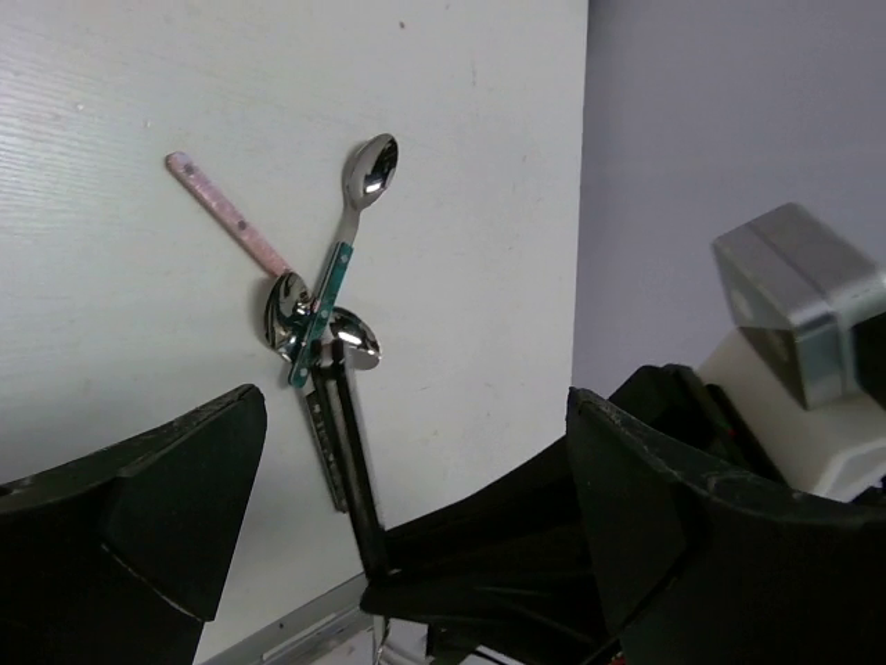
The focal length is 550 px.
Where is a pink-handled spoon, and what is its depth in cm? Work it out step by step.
Location: (229, 215)
Edge pixels: (170, 154), (280, 273)
Size in pixels = √((280 − 170)² + (273 − 154)²) = 162 px
Real size ≈ 10.0 cm
Depth = focal length × real size / size in pixels = 550 × 10.0 / 162 = 34.0 cm
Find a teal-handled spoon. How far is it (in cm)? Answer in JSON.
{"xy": [346, 236], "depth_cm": 43.3}
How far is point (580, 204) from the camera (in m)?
0.84
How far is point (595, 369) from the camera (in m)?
0.84
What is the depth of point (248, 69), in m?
0.35
